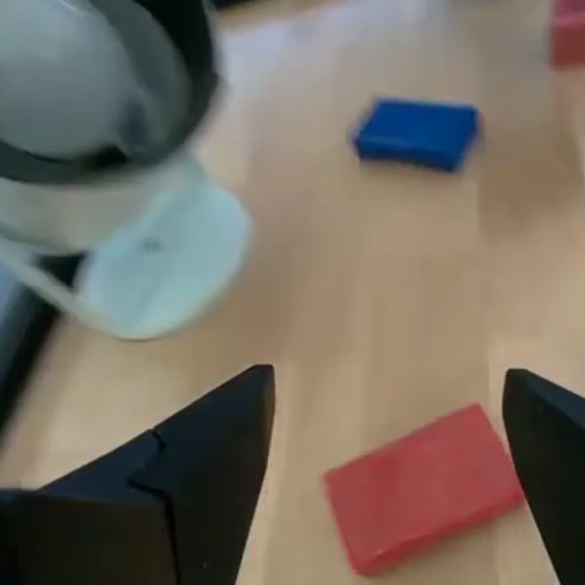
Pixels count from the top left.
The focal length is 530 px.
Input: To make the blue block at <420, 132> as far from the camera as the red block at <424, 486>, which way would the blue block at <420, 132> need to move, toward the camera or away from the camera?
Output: Toward the camera
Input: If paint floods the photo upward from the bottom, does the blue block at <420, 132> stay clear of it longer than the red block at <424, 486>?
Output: Yes
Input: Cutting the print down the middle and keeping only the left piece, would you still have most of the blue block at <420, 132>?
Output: No
